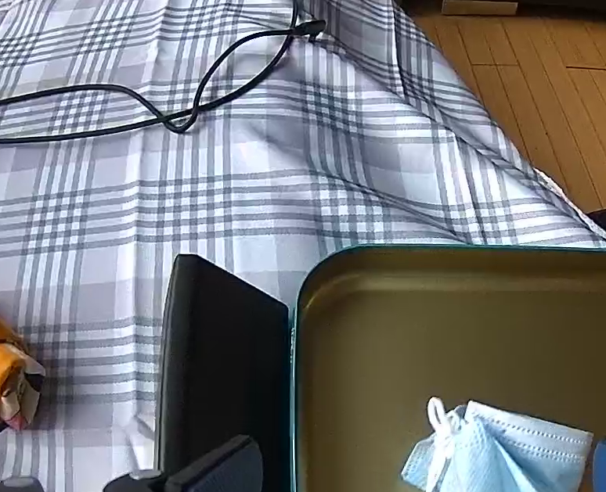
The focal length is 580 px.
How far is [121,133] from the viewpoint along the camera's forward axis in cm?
38.6

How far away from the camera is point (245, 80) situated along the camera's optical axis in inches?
16.02

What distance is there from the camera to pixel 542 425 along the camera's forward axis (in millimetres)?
227

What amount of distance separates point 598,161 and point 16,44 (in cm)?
82.2

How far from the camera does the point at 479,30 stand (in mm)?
1033

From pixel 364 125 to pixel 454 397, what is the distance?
210mm

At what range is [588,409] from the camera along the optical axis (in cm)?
26.8

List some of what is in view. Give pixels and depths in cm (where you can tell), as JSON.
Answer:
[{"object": "plaid bed sheet", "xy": [182, 177], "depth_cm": 36.0}, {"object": "black cable", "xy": [162, 120]}, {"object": "light blue face mask", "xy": [495, 490], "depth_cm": 21.6}]

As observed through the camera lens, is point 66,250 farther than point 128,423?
Yes

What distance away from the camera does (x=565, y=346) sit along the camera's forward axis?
0.287 m

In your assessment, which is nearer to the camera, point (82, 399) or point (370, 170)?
point (82, 399)

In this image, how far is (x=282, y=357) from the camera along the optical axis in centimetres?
27.3

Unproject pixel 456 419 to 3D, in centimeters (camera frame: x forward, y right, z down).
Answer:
(23.6, 6.4, 7.4)

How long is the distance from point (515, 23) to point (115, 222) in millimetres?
970

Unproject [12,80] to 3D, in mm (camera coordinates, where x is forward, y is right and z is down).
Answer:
(435, -248, -139)

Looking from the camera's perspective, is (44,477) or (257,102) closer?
(44,477)

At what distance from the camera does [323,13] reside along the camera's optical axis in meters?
0.484

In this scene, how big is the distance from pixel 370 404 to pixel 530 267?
0.115 metres
